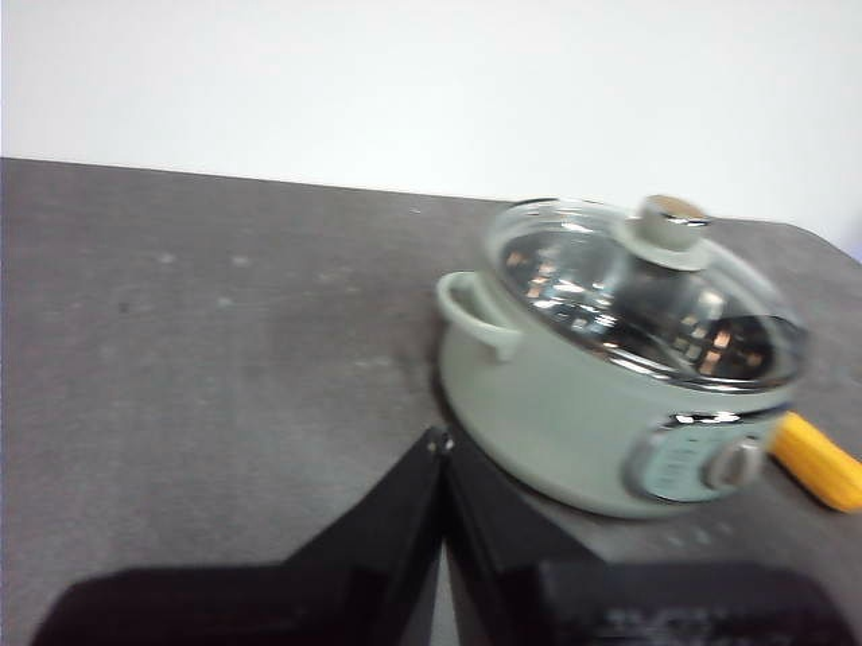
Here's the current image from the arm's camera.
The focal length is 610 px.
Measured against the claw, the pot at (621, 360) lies right.
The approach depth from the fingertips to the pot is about 0.205 meters.
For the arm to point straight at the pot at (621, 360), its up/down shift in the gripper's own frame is 0.070 meters down.
